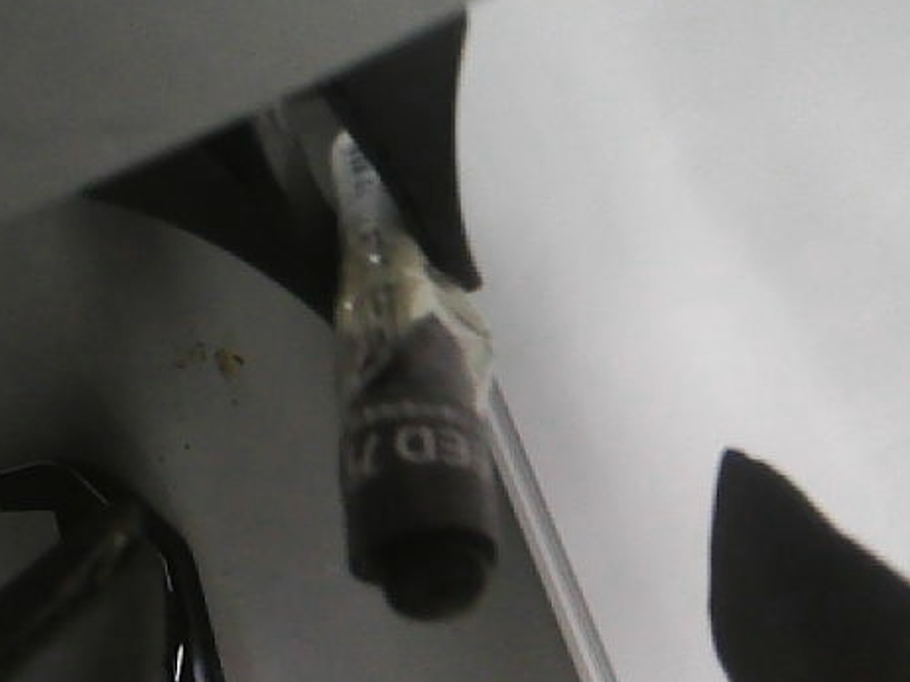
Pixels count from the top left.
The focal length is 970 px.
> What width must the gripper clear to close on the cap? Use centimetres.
1.3 cm
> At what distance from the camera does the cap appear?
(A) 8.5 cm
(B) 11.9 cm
(B) 11.9 cm
